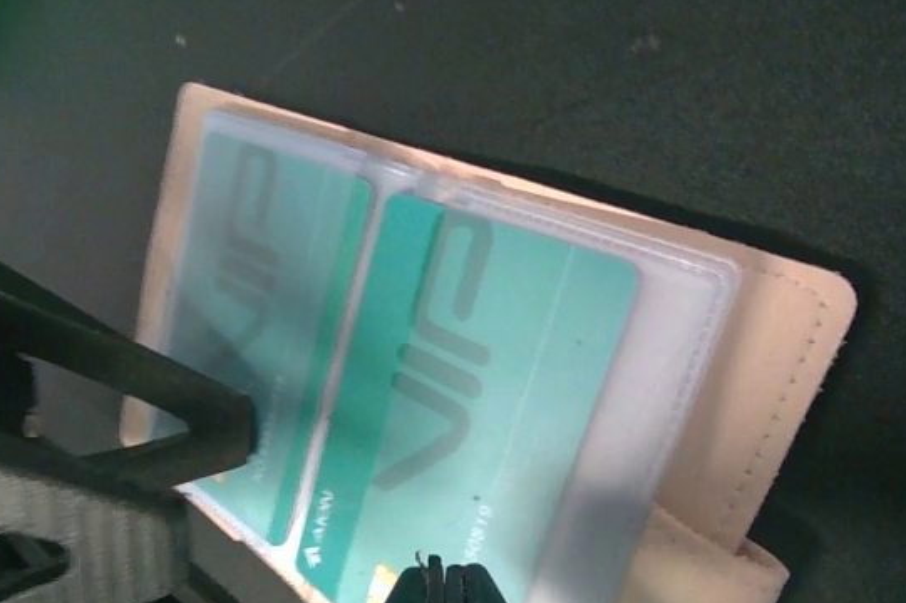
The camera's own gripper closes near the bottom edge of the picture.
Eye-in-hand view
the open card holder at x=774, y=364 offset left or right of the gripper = 0.045 m right
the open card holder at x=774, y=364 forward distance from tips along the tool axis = 0.011 m
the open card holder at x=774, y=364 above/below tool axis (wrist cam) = 0.033 m up
